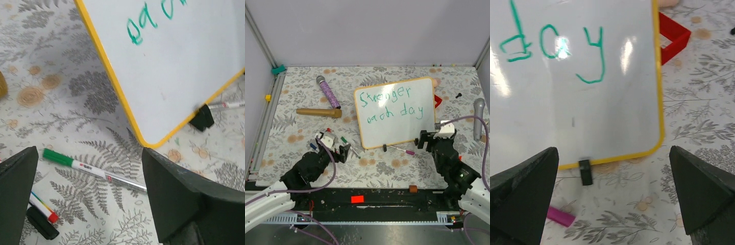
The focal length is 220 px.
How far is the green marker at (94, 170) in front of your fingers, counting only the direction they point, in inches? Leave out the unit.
1.9

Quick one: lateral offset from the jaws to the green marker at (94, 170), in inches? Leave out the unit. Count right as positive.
0.2

